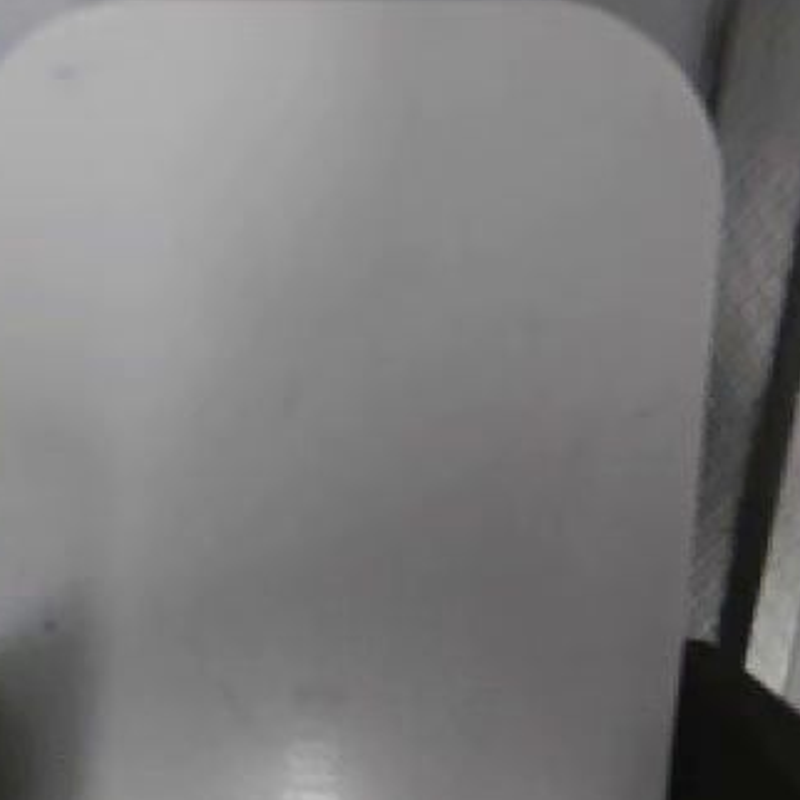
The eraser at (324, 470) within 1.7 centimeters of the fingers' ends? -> No
